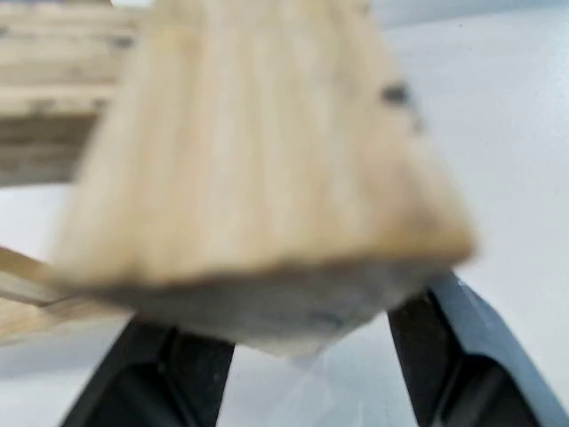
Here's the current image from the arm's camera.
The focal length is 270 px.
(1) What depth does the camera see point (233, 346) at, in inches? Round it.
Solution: 4
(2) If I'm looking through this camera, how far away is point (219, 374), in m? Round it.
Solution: 0.08
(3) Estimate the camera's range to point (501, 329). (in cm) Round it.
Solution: 6
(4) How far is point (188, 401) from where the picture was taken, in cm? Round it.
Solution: 6
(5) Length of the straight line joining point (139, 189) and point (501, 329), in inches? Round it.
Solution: 3
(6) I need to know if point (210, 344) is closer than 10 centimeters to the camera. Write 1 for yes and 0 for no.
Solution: 1
